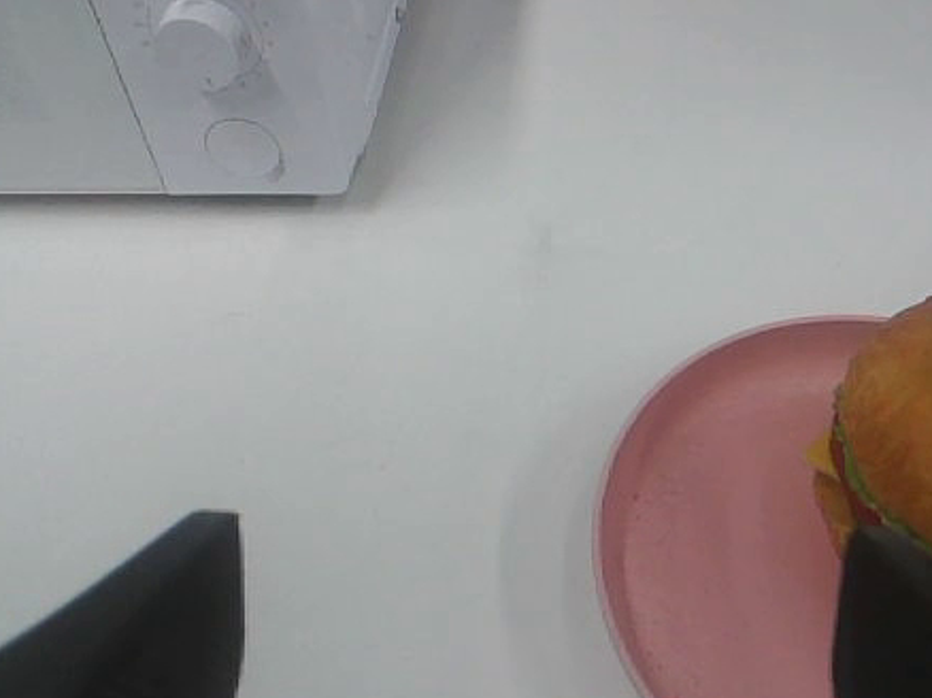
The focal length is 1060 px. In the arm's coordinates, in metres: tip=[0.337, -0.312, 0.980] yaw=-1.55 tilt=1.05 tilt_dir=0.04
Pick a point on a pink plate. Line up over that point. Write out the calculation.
Pink plate: pixel (722, 567)
Going straight down, the gripper lands: below the picture
Offset right in the picture ≈ 0.058 m
Offset up in the picture ≈ 0.122 m
Picture right, in the arm's axes = (cos(yaw), sin(yaw)) = (cos(-1.55), sin(-1.55)) = (0.021, -1.000)
Picture up, in the arm's axes = (-sin(yaw), cos(yaw)) = (1.000, 0.021)
Move = offset right × picture right + offset up × picture up = 0.058 × (0.021, -1.000) + 0.122 × (1.000, 0.021) = (0.123, -0.055) m
Goal = tip + move = (0.337, -0.312) + (0.123, -0.055) = (0.460, -0.367) m
Distance to move = √(0.123² + (-0.055)²) = 0.135 m
Lined up to begin with (within 0.02 m)? 0.135 ≥ 0.02, so no
